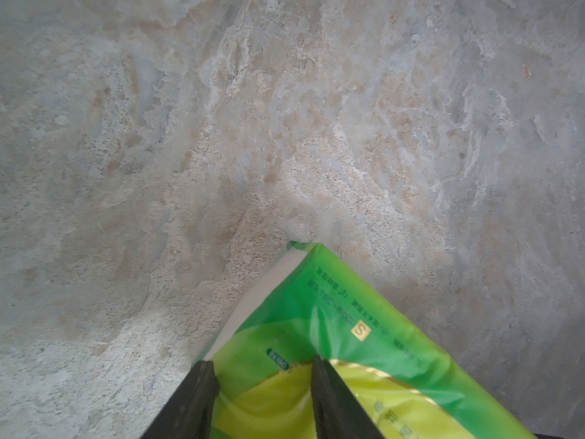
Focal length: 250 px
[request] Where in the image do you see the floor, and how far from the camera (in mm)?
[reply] (188, 132), 132 mm
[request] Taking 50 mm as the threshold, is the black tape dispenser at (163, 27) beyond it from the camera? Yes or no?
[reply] I don't see a black tape dispenser.
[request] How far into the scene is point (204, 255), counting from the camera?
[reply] The camera is separated from point (204, 255) by 134 mm.
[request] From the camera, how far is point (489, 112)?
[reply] Point (489, 112) is at a depth of 200 mm.
